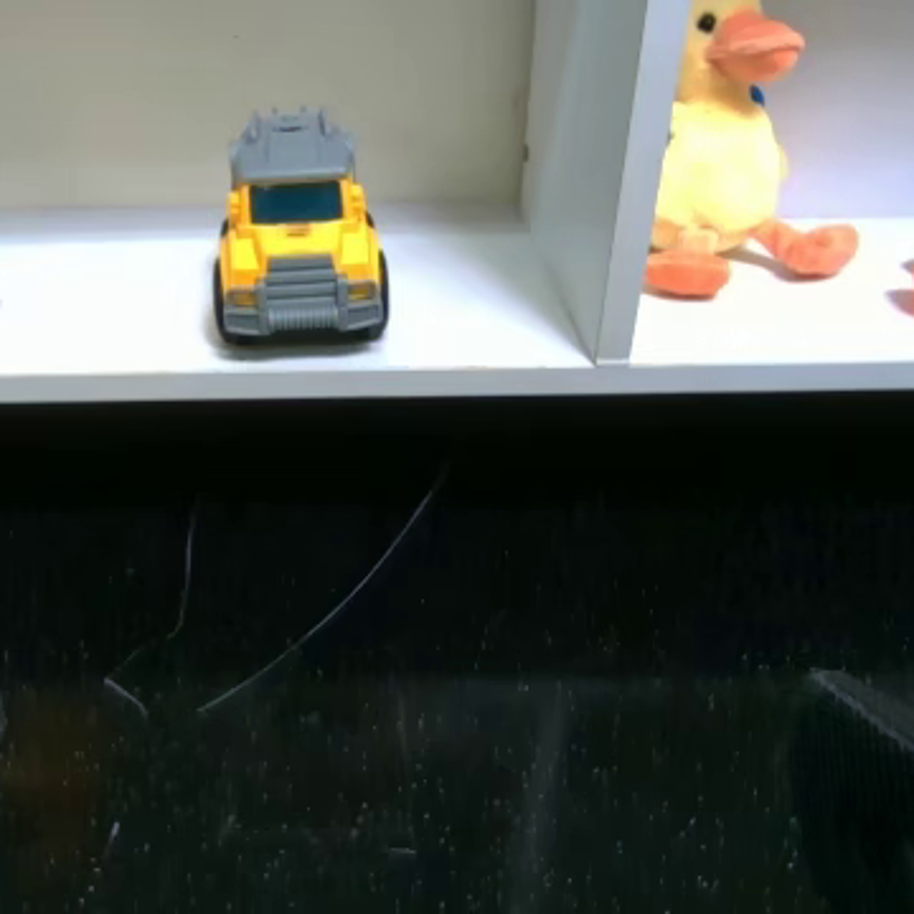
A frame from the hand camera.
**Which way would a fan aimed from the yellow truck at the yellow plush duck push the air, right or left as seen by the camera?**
Right.

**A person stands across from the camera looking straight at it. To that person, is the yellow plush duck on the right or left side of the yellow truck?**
Left.

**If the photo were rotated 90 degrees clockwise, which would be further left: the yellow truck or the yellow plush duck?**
The yellow truck.

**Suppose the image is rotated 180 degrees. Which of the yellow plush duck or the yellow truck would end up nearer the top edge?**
The yellow truck.

